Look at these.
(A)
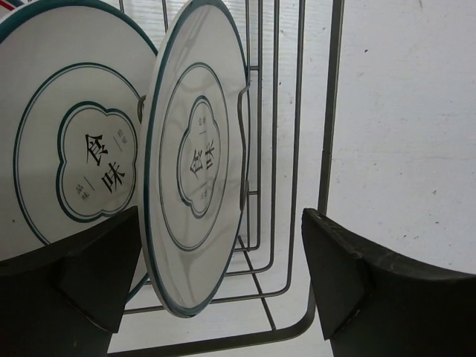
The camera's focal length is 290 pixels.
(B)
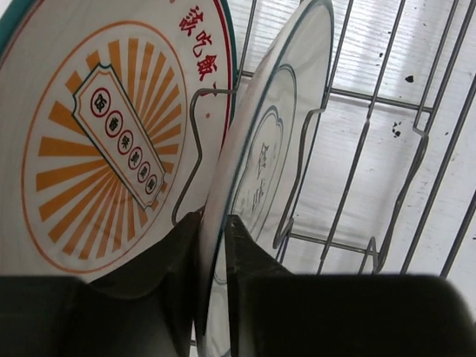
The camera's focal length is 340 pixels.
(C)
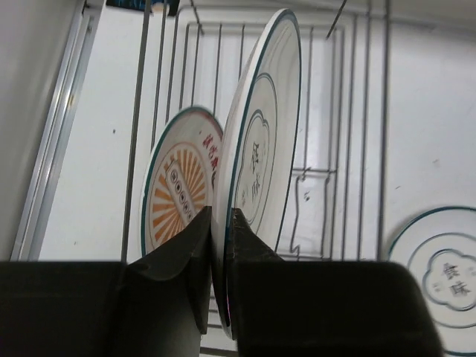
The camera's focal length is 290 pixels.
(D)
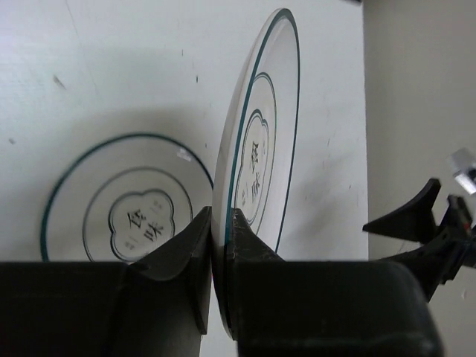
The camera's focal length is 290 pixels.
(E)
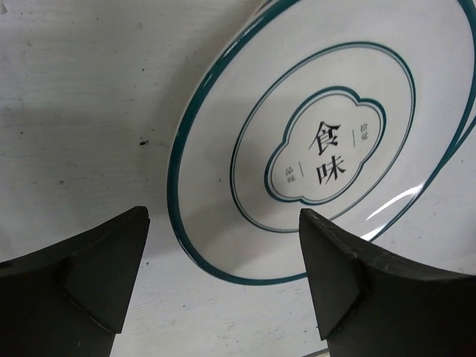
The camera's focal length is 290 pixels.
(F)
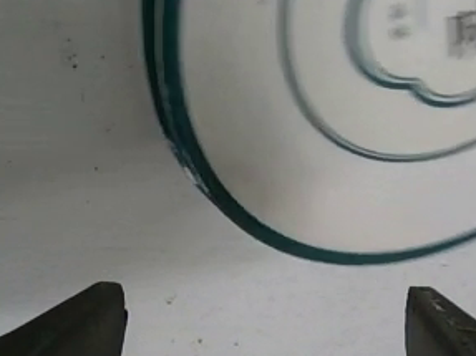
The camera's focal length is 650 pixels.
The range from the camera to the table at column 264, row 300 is 260 mm.
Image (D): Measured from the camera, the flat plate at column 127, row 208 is 288 mm away.
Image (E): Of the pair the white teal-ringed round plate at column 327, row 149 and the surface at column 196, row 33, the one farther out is the white teal-ringed round plate at column 327, row 149.
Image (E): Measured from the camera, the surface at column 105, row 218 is 161 mm away.
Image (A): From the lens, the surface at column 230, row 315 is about 353 mm away.
